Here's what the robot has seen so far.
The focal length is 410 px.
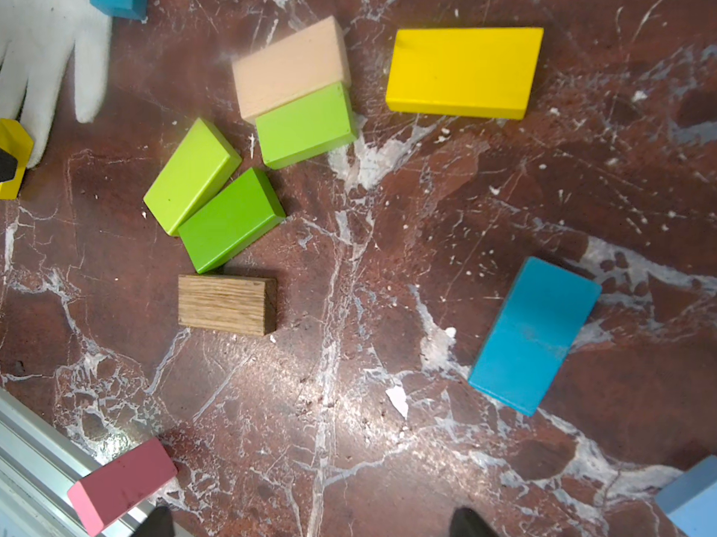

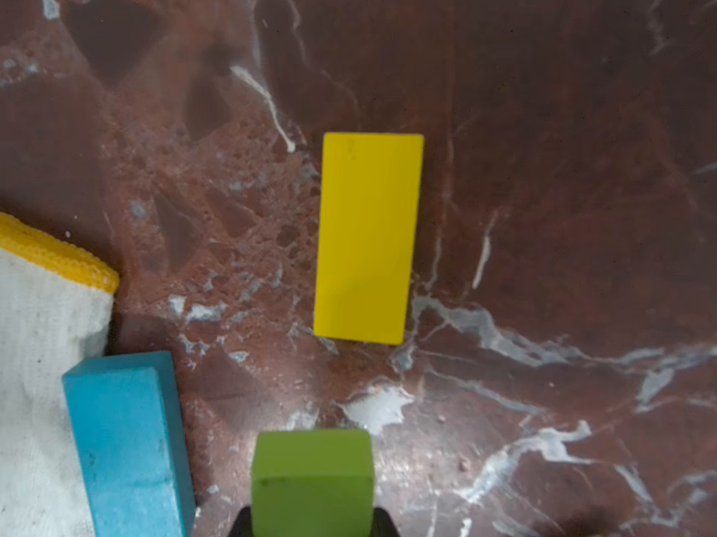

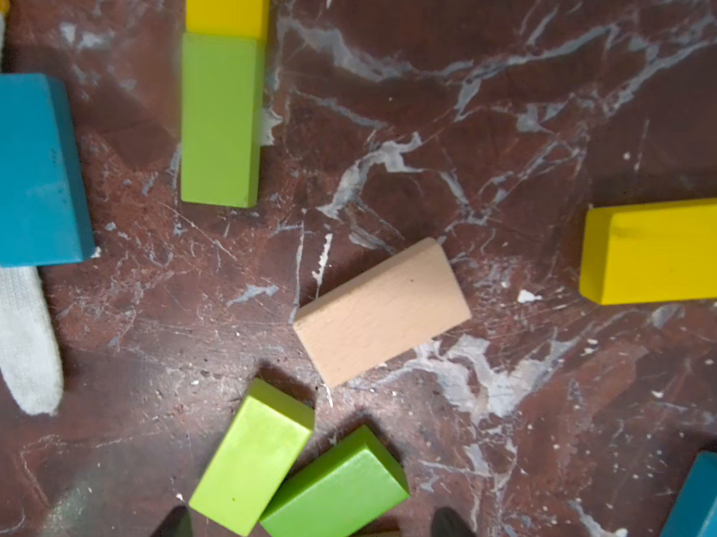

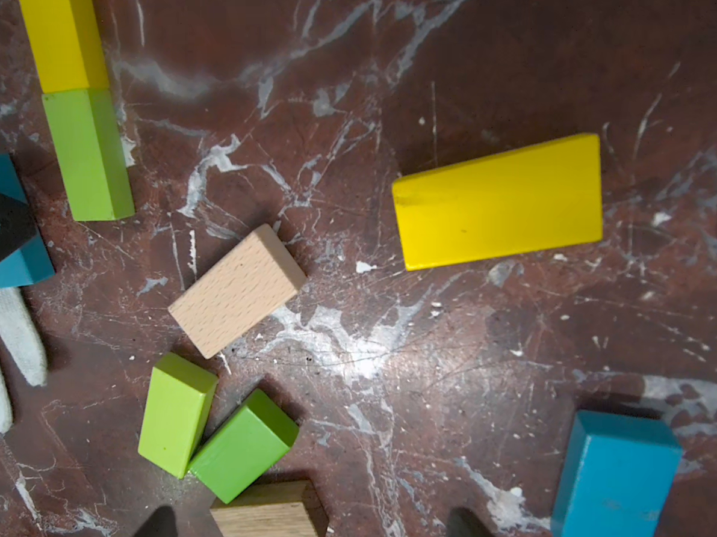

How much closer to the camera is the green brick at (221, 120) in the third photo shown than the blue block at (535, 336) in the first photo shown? 1.6 inches
